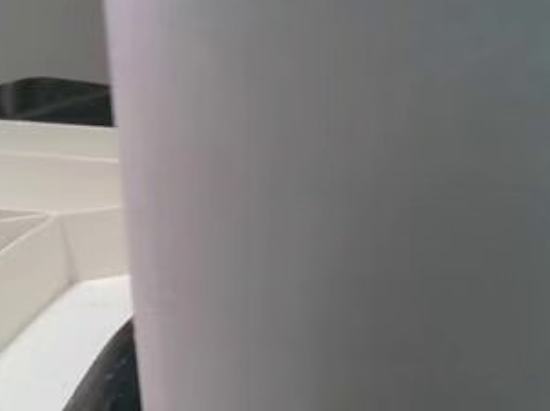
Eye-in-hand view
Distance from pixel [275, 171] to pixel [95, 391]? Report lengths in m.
0.034
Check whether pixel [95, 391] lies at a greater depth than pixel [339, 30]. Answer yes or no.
Yes.
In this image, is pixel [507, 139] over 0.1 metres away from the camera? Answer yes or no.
No.
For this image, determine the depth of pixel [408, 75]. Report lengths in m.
0.043
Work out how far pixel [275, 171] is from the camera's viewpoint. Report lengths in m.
0.047
